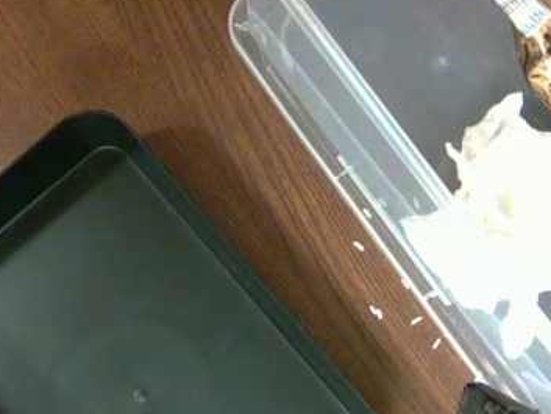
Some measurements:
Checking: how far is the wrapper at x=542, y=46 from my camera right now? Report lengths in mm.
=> 292 mm
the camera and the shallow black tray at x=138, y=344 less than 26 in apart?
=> yes
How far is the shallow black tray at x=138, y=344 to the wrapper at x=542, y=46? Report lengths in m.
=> 0.275 m
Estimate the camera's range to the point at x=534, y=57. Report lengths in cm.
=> 30.0 cm
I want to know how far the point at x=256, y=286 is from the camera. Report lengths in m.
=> 0.284 m
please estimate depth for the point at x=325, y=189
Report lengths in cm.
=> 30.5 cm
